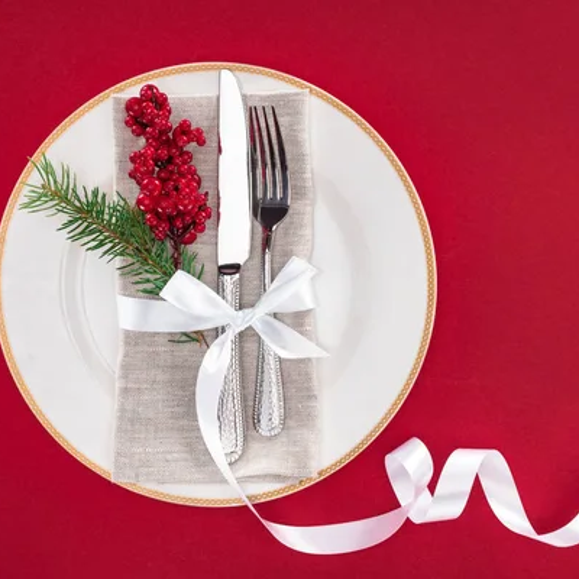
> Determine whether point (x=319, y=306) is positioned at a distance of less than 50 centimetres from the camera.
nope
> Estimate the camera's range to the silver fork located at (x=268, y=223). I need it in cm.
70.3 centimetres
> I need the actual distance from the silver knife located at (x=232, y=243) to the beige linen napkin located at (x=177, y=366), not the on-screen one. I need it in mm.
85 millimetres
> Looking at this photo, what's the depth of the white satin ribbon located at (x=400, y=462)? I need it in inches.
28.8 inches
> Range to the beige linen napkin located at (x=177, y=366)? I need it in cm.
71.4 centimetres
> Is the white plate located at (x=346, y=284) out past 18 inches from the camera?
yep
